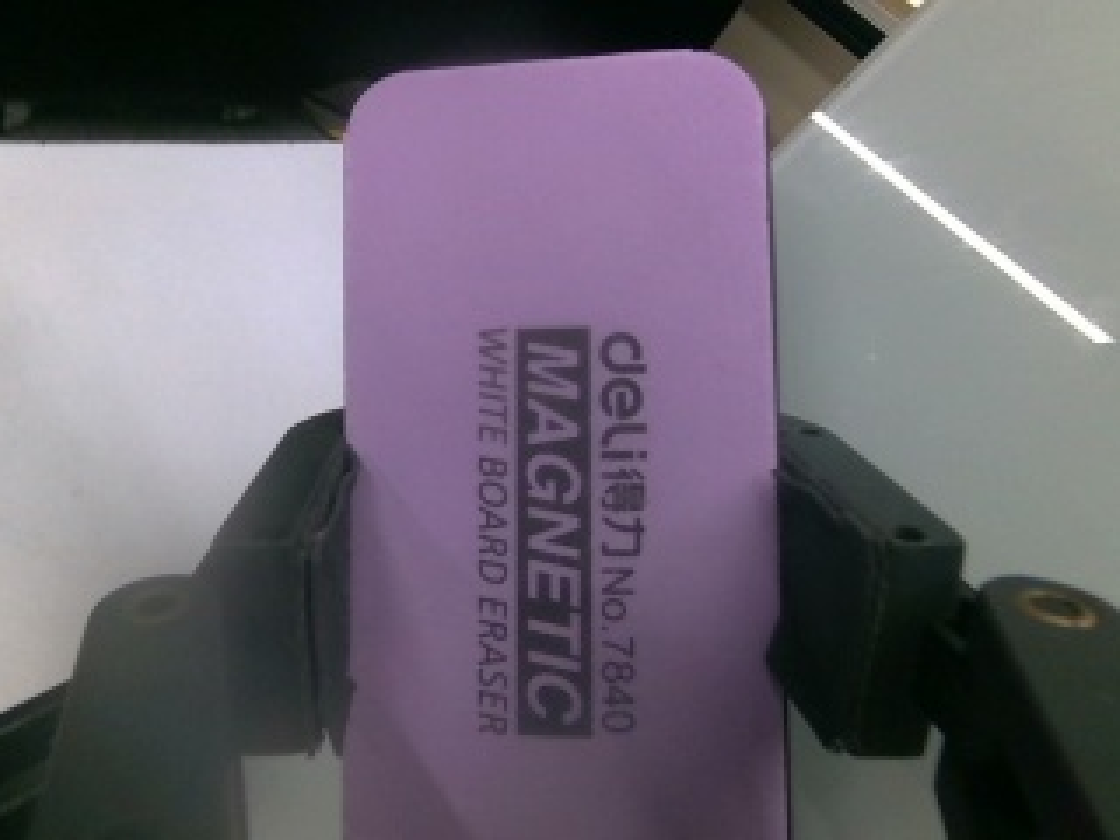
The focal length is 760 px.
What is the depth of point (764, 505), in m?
0.085
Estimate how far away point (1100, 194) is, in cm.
8.6
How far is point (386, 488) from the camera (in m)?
0.091
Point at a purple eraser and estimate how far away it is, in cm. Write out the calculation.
Position in the image: (561, 393)
Opposite edges: (355, 446), (775, 446)
Apparent size = 775 - 355 = 420 px
True size ~ 4.9 cm
Depth = focal length * true size / apparent size = 760 * 4.9 / 420 = 8.9 cm
